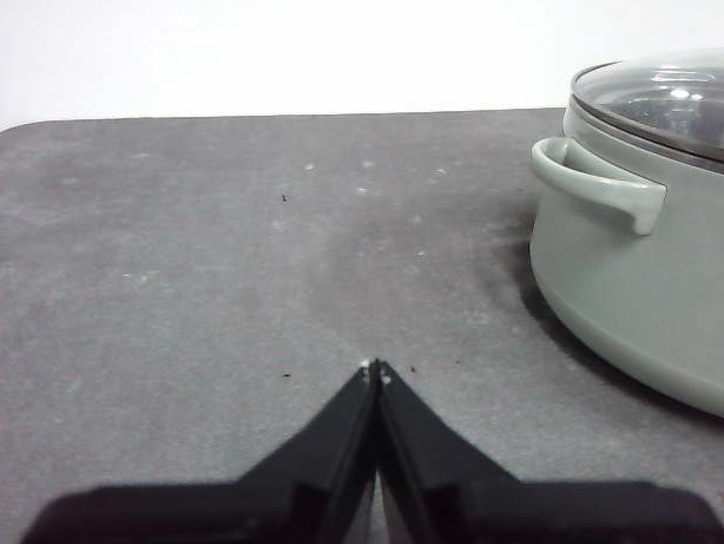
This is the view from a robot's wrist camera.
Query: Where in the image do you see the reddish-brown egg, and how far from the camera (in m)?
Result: I don't see the reddish-brown egg anywhere in the frame.
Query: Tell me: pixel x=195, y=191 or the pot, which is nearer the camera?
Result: The pot
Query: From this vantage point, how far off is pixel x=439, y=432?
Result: Roughly 0.094 meters
